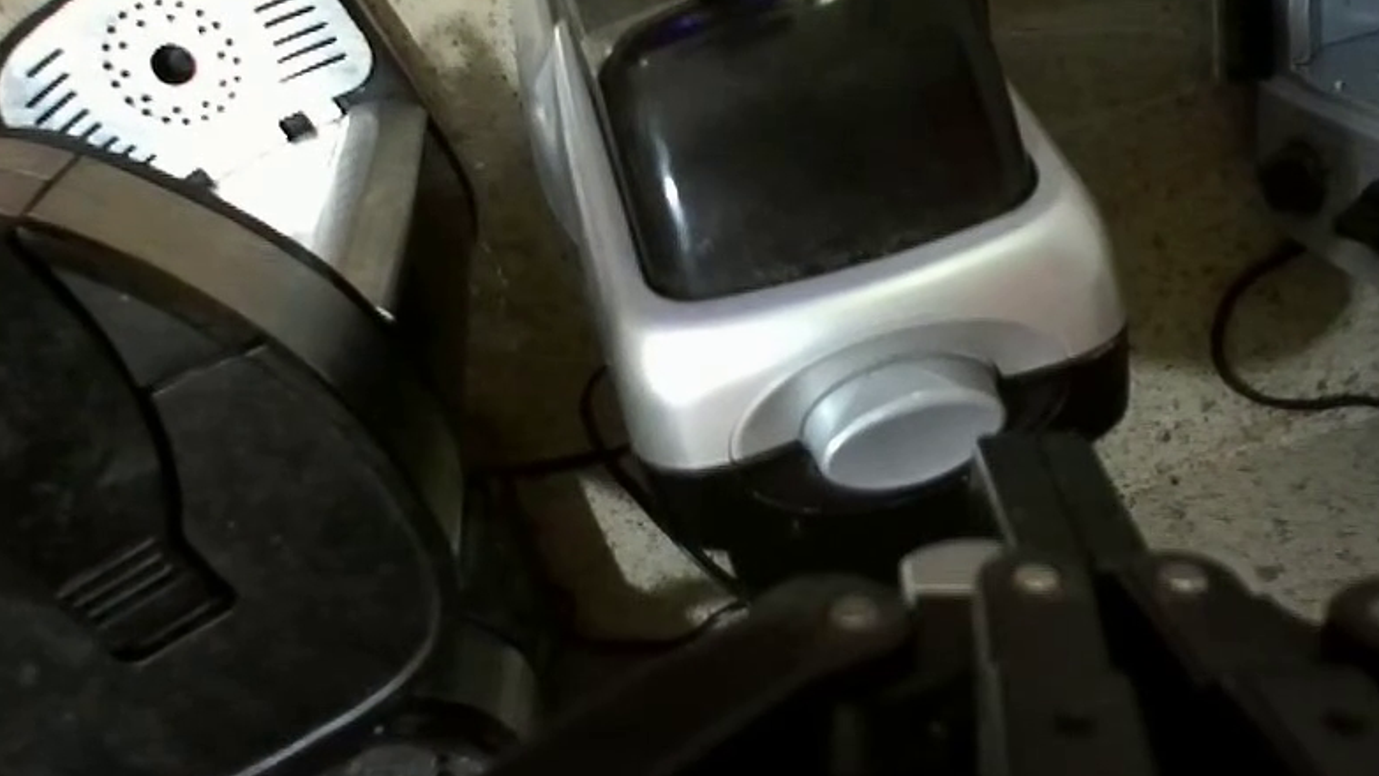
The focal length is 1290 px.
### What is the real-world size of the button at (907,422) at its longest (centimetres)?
4.0

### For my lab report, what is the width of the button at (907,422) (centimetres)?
2.5

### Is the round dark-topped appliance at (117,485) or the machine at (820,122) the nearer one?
machine

